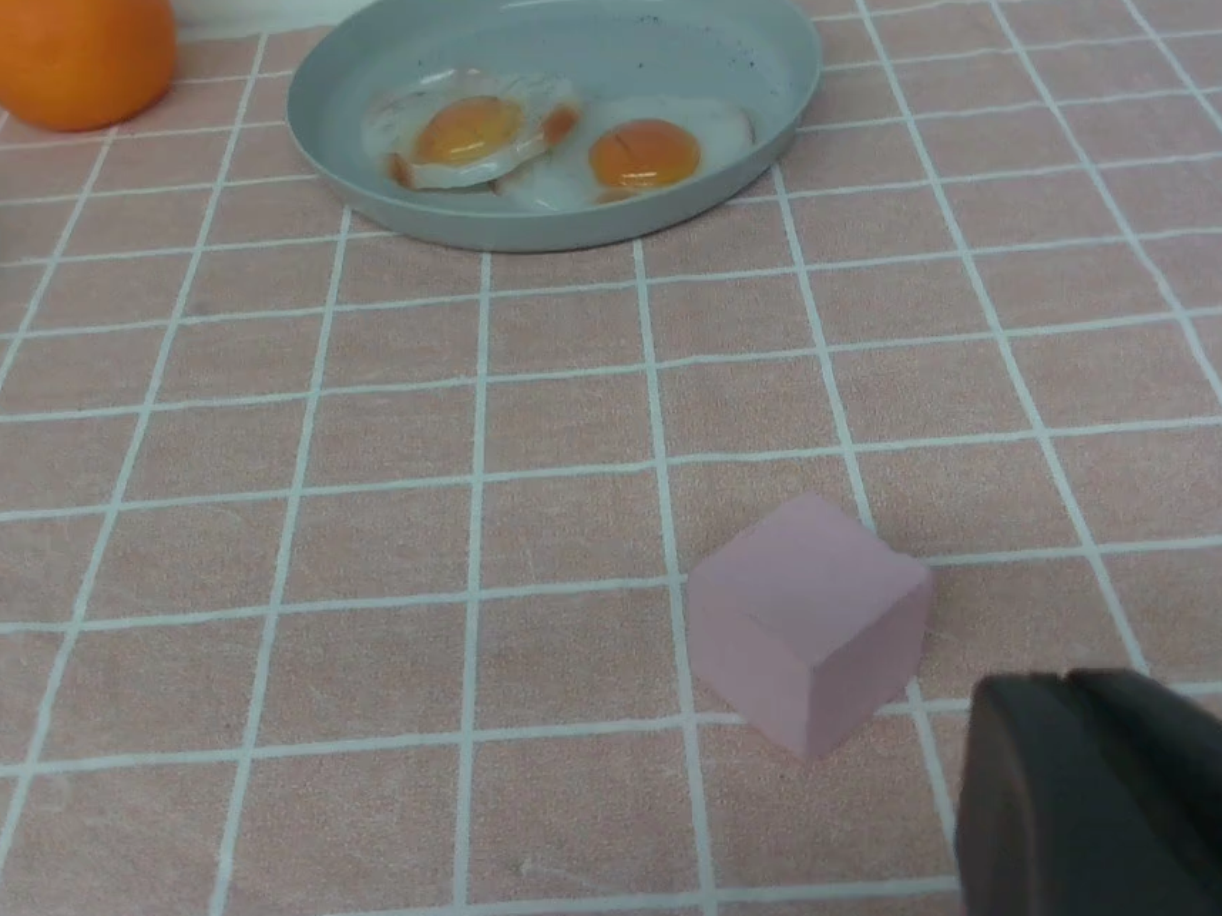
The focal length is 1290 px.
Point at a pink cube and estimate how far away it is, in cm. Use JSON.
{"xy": [808, 601], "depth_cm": 25.0}
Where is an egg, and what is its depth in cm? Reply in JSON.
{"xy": [466, 124], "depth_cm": 44.7}
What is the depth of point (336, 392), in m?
0.37
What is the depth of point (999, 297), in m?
0.37
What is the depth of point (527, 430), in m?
0.35
